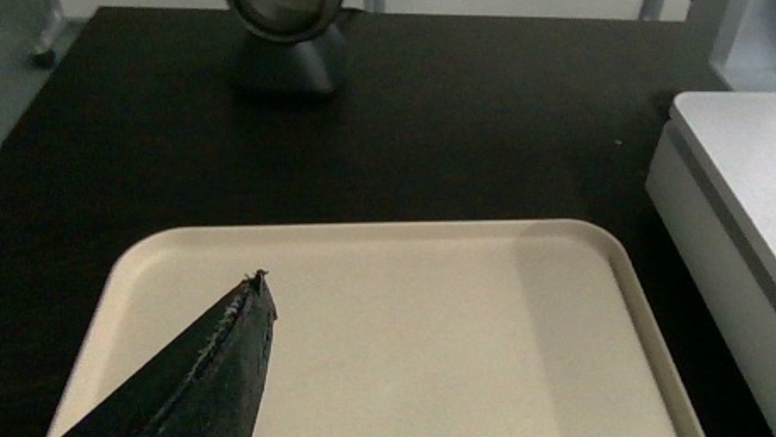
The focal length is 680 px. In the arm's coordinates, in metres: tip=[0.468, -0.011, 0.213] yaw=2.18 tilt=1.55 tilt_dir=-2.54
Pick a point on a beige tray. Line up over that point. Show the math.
Beige tray: pixel (475, 378)
Spot straight below the gripper: below the image
Offset right in the image ≈ 0.010 m
Offset up in the image ≈ 0.166 m
Image right, in the arm's axes = (cos(yaw), sin(yaw)) = (cos(2.18), sin(2.18)) = (-0.572, 0.820)
Image up, in the arm's axes = (-sin(yaw), cos(yaw)) = (-0.820, -0.572)
Move = offset right * image right + offset up * image up = 0.010 * (-0.572, 0.820) + 0.166 * (-0.820, -0.572) = (-0.142, -0.087) m
New position = tip + move = (0.468, -0.011) + (-0.142, -0.087) = (0.326, -0.098) m
Distance to move = sqrt((-0.142)^2 + (-0.087)^2) = 0.167 m
Lined up already (within 0.02 m)? 0.167 >= 0.02, so no
